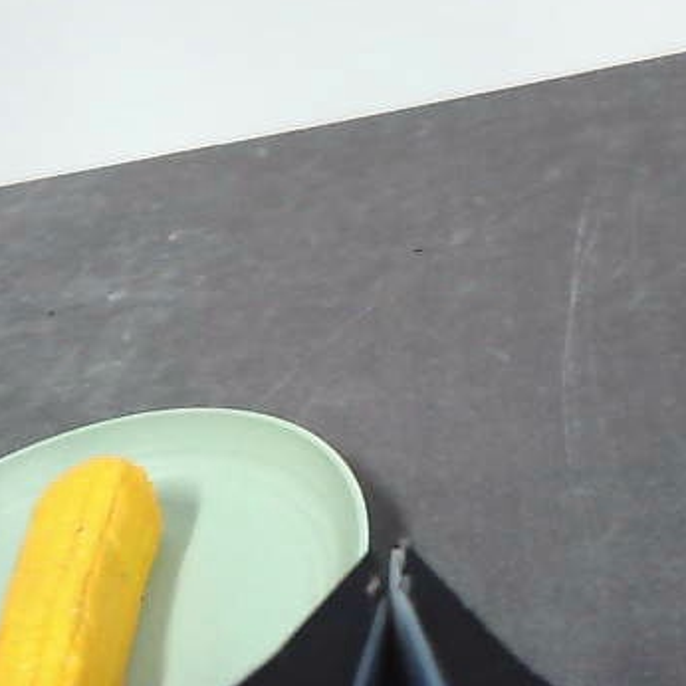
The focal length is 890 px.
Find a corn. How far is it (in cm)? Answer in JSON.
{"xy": [54, 671], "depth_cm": 24.7}
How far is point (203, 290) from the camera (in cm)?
53.4
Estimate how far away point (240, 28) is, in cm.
72.9
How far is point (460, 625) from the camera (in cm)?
10.4
